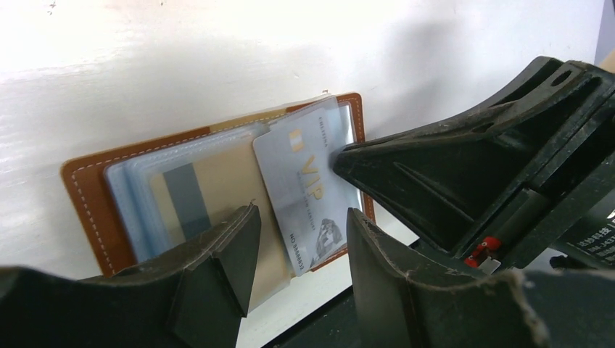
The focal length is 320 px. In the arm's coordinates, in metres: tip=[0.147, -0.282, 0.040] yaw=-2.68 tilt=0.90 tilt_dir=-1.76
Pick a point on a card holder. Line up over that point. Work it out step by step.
Card holder: at (84, 170)
Spot straight below the gripper: (275, 200)
Error right in the picture ≈ -0.081 m
Error up in the picture ≈ 0.026 m
Picture right, in the arm's axes = (cos(yaw), sin(yaw)) = (cos(-2.68), sin(-2.68)) = (-0.895, -0.445)
Picture up, in the arm's axes = (-sin(yaw), cos(yaw)) = (0.445, -0.895)
Move = error right · picture right + error up · picture up = -0.081 · (-0.895, -0.445) + 0.026 · (0.445, -0.895) = (0.084, 0.013) m
New position = tip + move = (0.147, -0.282) + (0.084, 0.013) = (0.231, -0.269) m
Distance to move = √(0.084² + 0.013²) = 0.085 m
Already lined up (within 0.02 m)? 0.085 ≥ 0.02, so no
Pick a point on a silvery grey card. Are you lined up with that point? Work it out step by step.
Silvery grey card: at (295, 148)
Spot straight below the gripper: (275, 200)
Error right in the picture ≈ 0.014 m
Error up in the picture ≈ 0.026 m
Picture right, in the arm's axes = (cos(yaw), sin(yaw)) = (cos(-2.68), sin(-2.68)) = (-0.895, -0.445)
Picture up, in the arm's axes = (-sin(yaw), cos(yaw)) = (0.445, -0.895)
Move = error right · picture right + error up · picture up = 0.014 · (-0.895, -0.445) + 0.026 · (0.445, -0.895) = (-0.001, -0.029) m
New position = tip + move = (0.147, -0.282) + (-0.001, -0.029) = (0.146, -0.311) m
Distance to move = √((-0.001)² + (-0.029)²) = 0.029 m
Lined up (within 0.02 m)? 0.029 ≥ 0.02, so no
